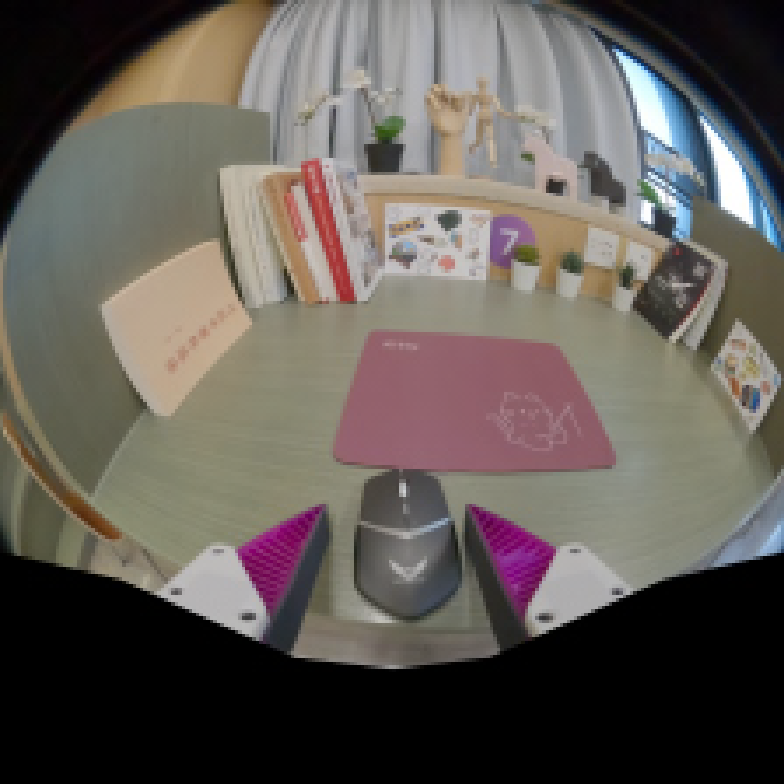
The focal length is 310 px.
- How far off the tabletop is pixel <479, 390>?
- 0.0 cm.
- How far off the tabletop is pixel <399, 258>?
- 3.4 cm.
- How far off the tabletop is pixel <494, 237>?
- 9.2 cm.
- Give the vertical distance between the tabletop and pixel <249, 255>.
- 9.7 cm.
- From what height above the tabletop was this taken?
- 20.0 cm.
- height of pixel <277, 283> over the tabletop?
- 3.6 cm.
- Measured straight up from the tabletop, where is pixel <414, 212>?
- 13.1 cm.
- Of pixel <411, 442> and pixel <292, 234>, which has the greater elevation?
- Pixel <292, 234>.
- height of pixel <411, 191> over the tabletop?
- 17.7 cm.
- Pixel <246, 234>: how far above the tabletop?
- 13.6 cm.
